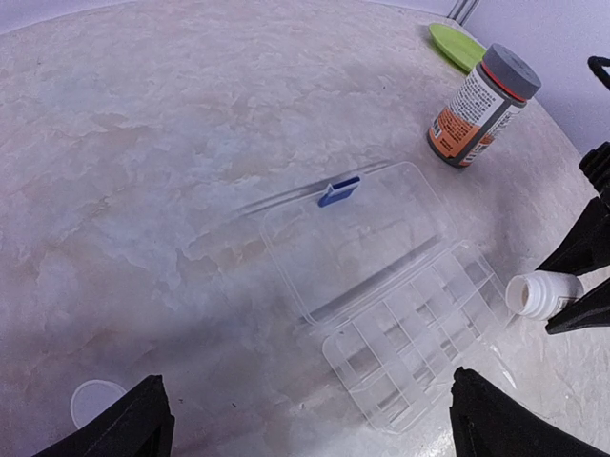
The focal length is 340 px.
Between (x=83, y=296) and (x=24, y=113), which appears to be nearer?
(x=83, y=296)

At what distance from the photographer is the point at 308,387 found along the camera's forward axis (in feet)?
0.512

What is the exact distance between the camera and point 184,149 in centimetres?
20.4

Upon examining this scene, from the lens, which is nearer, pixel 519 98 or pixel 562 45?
pixel 519 98

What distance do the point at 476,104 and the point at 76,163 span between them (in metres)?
0.288

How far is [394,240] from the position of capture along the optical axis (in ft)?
0.713

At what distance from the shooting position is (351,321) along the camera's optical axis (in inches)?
7.11

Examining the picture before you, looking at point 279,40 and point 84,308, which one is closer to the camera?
point 84,308

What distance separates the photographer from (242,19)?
1.011 ft

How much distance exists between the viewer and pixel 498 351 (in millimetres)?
199

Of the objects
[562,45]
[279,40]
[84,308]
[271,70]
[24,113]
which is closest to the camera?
[84,308]

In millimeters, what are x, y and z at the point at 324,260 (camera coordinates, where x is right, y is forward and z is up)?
(11, 195, -18)

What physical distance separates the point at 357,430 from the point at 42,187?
227 mm

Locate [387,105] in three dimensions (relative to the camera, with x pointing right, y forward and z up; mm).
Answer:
(77, 297, 117)

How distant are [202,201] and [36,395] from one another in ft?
0.465

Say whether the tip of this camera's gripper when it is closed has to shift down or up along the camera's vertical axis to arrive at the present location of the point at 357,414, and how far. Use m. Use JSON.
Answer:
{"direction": "down", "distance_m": 0.045}

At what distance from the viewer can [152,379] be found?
3.45 inches

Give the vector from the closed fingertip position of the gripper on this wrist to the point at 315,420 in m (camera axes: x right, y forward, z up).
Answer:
(0.004, 0.054, -0.044)

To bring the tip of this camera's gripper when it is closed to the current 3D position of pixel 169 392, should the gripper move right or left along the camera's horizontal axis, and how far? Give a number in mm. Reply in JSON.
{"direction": "left", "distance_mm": 65}

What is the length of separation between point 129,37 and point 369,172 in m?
0.250

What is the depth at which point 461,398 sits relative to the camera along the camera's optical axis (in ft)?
0.280

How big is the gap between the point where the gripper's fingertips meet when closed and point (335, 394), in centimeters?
7.3

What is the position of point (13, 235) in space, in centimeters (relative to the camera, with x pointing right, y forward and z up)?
(-16.6, 14.1, -0.4)

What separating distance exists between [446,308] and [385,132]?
153 mm

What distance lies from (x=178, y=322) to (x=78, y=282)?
0.190 feet

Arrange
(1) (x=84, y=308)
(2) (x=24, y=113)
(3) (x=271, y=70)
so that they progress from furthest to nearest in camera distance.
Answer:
(3) (x=271, y=70)
(2) (x=24, y=113)
(1) (x=84, y=308)

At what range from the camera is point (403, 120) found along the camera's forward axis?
0.292m
